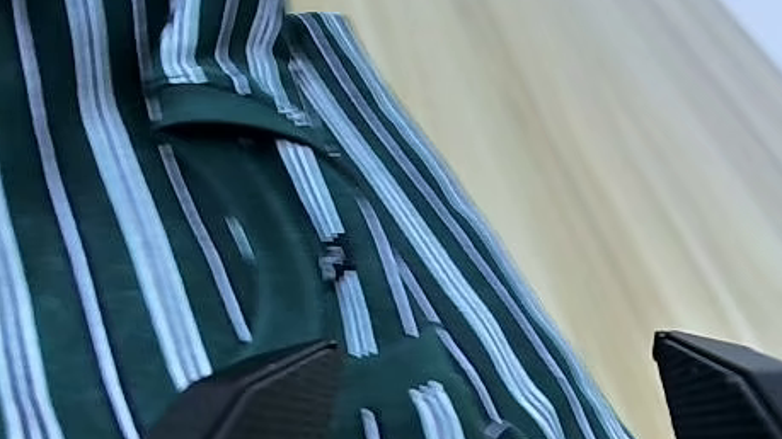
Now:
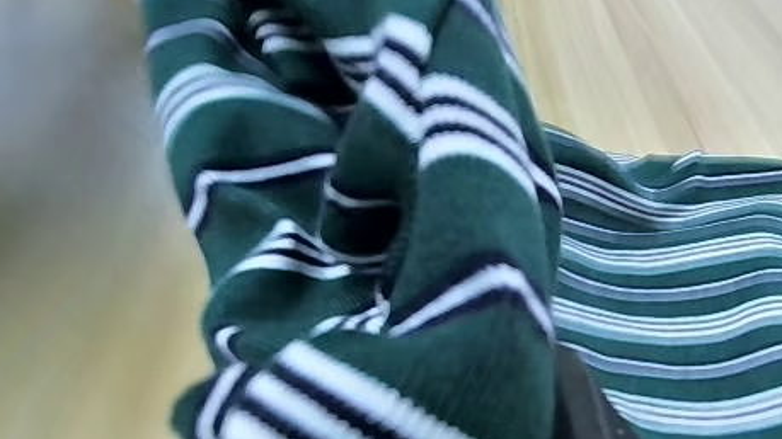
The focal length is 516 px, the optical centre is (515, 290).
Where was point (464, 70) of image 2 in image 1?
moved
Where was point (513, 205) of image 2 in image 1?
moved
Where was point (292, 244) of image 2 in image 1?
moved
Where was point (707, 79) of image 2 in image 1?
out of view
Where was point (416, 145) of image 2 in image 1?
moved
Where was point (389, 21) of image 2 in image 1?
moved
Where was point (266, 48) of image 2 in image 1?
out of view
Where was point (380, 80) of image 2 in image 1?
moved
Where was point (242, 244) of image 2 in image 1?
moved
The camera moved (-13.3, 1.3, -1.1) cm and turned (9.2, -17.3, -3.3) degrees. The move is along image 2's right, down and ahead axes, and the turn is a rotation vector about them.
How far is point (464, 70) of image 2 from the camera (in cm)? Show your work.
Match in image 1: it moved, so can't triangulate
Depth by eye ≈ 6.6 cm
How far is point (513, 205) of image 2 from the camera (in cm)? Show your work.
Match in image 1: it moved, so can't triangulate
Depth by eye ≈ 6.2 cm
